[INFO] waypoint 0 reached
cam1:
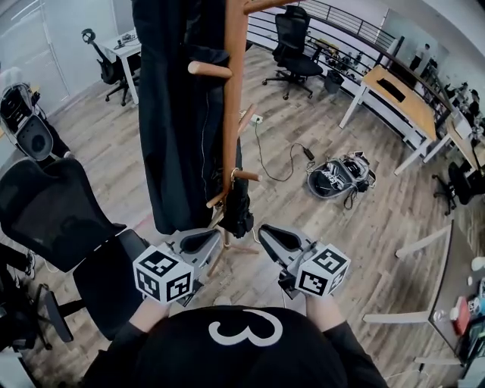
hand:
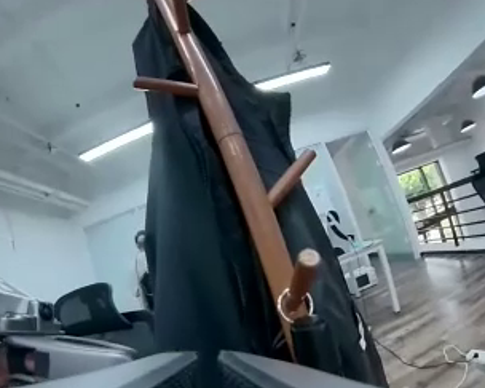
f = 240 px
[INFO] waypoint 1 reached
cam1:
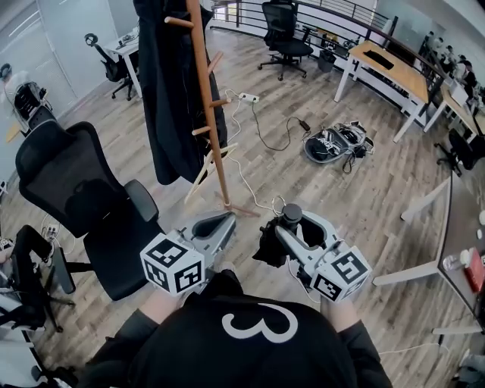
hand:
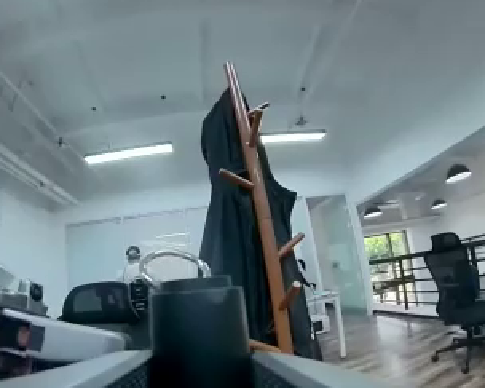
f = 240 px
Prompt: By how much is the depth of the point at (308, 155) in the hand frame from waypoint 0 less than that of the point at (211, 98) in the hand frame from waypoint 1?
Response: 132.5 in

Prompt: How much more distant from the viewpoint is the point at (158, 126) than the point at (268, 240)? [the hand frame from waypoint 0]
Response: 4.8 in

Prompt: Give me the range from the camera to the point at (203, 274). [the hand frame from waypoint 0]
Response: 11.2 in

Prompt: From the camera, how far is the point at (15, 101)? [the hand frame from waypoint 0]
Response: 89.9 in

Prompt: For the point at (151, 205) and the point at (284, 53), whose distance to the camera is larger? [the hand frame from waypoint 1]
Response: the point at (151, 205)

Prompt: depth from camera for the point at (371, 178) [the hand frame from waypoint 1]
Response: 167.9 in

